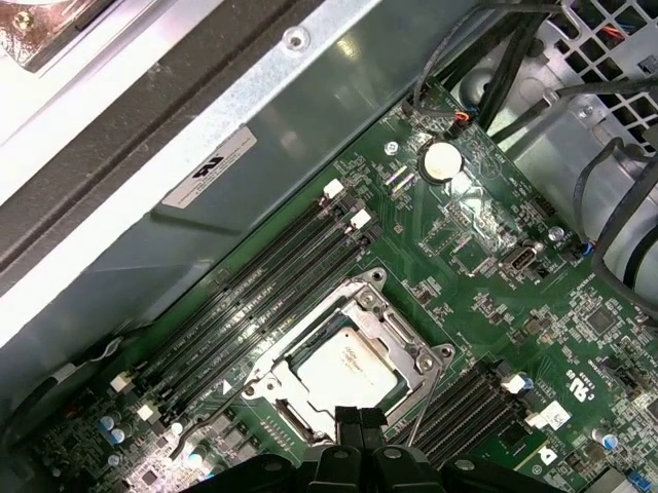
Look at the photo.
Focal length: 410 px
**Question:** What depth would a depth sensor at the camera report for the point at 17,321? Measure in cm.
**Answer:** 7.5

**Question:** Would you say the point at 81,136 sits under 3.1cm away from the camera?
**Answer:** no

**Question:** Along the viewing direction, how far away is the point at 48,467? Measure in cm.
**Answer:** 22.0

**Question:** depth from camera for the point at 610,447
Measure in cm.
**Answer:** 21.1

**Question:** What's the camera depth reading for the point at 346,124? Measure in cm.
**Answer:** 18.9

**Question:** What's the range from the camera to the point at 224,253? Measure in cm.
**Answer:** 21.9

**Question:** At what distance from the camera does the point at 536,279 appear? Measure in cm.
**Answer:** 22.0

